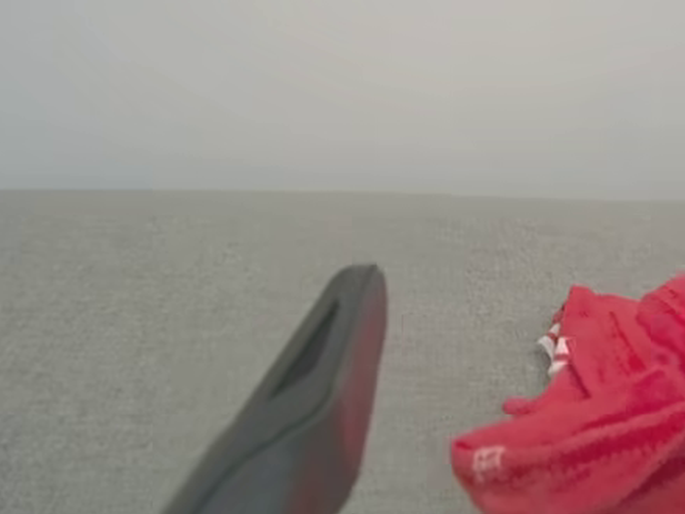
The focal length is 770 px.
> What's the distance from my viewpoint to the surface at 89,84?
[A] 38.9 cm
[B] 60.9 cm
B
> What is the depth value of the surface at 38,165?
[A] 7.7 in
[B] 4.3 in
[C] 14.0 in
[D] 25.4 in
D
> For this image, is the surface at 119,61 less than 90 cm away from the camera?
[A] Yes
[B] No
A
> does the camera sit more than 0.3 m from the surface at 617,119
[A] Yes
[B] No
A
